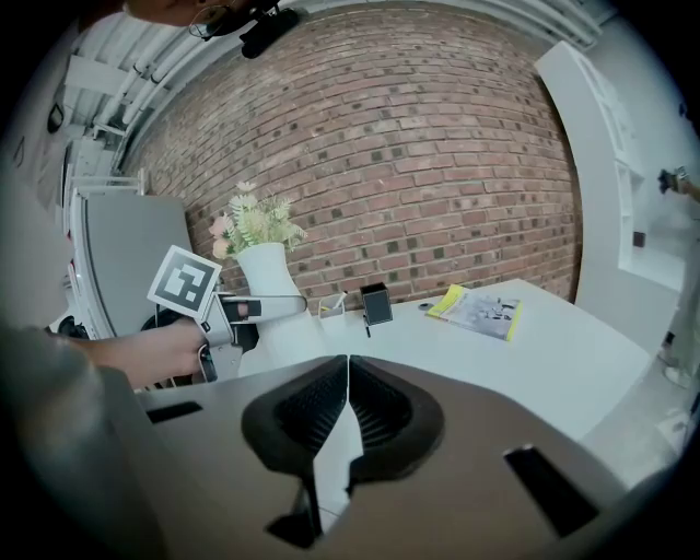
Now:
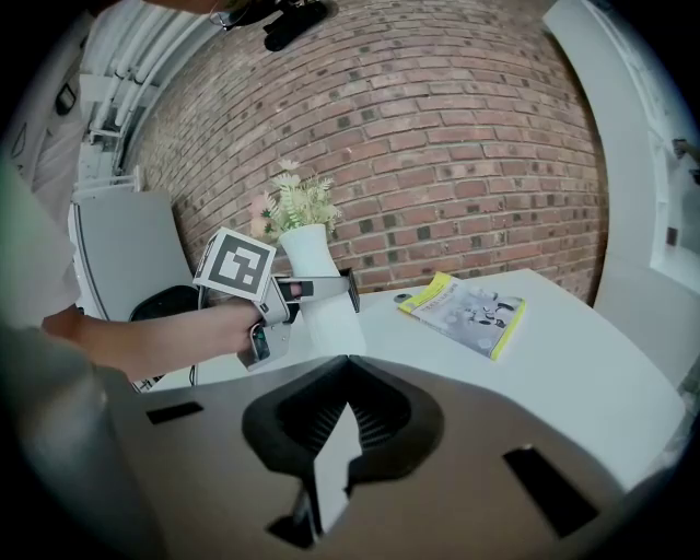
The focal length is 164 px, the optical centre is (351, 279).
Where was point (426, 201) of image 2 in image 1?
[440, 228]
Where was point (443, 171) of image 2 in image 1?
[454, 203]
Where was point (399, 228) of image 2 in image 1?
[419, 249]
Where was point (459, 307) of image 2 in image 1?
[474, 310]
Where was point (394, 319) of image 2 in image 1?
[423, 322]
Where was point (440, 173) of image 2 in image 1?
[452, 205]
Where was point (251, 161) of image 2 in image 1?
[283, 179]
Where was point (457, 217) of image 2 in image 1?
[464, 240]
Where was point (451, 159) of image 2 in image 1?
[460, 194]
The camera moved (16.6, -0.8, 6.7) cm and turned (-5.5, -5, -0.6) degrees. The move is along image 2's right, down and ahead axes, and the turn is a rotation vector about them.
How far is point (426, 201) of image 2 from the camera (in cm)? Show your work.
Same point in image 1: (440, 228)
Lens distortion: too large to triangulate
Depth ≈ 45.4 cm
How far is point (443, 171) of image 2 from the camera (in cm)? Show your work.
Same point in image 1: (454, 203)
Lens distortion: too large to triangulate
Depth ≈ 40.8 cm
